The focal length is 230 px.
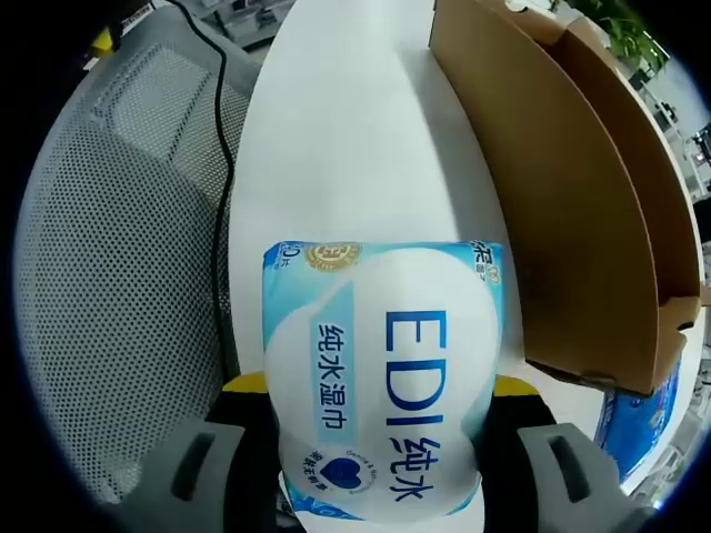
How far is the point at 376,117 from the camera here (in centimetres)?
13.6

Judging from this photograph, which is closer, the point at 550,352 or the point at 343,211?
the point at 550,352

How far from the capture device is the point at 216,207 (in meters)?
0.14

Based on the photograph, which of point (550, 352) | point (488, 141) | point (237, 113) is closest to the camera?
point (550, 352)

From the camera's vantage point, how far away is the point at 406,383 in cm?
6.0

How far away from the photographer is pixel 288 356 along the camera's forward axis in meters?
0.06

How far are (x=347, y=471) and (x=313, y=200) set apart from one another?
132 mm

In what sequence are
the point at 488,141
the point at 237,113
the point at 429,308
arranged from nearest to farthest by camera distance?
the point at 429,308
the point at 488,141
the point at 237,113

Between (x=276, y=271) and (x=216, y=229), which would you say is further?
(x=216, y=229)

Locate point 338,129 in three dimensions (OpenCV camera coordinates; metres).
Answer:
(-0.024, -0.096, 0.135)

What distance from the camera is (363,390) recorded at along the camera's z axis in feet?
0.20

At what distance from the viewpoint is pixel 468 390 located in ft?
0.20

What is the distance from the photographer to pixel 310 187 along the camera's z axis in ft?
0.43

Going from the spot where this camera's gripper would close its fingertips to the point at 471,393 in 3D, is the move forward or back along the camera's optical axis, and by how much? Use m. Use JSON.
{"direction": "back", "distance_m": 0.067}

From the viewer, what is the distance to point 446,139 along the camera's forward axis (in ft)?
0.44

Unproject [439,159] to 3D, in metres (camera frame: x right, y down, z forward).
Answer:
(0.041, -0.070, 0.131)

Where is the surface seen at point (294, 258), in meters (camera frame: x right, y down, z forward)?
(-0.026, -0.004, 0.073)

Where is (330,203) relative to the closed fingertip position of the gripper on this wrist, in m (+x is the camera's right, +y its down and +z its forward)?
(-0.036, -0.094, 0.000)

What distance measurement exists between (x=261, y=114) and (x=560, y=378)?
0.857ft

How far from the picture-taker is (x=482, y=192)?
0.13 m

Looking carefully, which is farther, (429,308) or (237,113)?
(237,113)

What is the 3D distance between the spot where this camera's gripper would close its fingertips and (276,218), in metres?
0.11

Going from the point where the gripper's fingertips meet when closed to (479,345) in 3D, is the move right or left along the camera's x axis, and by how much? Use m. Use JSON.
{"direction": "right", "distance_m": 0.020}

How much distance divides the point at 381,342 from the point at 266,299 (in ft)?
0.13

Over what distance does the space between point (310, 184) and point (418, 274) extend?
97 mm

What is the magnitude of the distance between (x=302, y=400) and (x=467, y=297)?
58 millimetres

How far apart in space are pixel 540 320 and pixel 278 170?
0.18 meters
